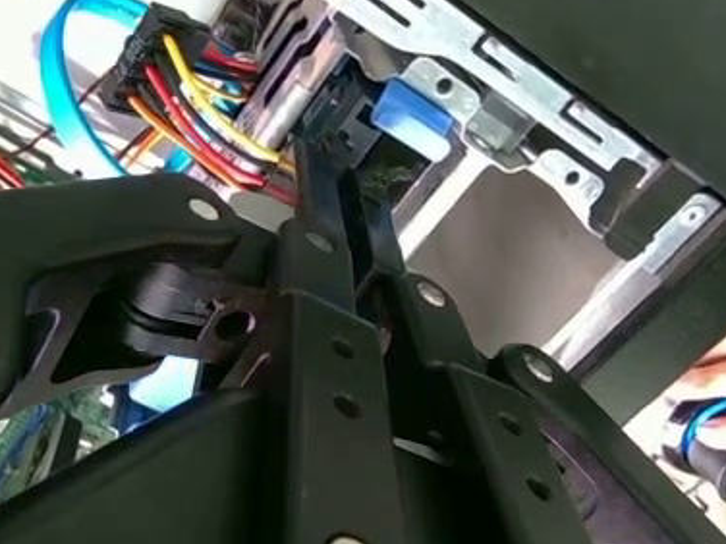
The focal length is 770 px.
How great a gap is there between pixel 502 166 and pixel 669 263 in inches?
1.61

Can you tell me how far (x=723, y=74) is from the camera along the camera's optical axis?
14.6cm

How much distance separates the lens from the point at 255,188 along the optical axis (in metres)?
0.17

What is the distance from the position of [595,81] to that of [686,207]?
4.0cm

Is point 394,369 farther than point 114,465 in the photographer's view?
Yes

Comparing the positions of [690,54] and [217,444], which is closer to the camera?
[217,444]

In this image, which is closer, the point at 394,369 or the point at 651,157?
the point at 394,369

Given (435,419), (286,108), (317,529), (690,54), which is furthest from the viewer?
(286,108)

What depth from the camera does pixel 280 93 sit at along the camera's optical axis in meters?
0.17

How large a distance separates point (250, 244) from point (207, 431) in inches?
1.95

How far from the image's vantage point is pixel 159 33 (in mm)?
165

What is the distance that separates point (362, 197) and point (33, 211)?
0.08 meters

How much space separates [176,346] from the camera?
0.11 meters

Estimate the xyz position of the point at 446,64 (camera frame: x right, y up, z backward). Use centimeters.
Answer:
(1.7, 4.2, -15.5)

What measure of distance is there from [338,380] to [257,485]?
0.053 ft

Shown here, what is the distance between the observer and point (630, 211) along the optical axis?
0.544 ft

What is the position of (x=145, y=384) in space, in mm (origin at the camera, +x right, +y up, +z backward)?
(-53, -27, -181)

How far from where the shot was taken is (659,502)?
102 mm

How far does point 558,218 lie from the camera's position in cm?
22.7

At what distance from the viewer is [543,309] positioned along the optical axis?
0.656 ft

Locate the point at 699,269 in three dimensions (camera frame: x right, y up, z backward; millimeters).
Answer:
(70, 1, -169)

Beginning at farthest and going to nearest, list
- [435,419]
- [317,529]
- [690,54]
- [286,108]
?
[286,108]
[690,54]
[435,419]
[317,529]

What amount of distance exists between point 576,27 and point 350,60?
49 millimetres
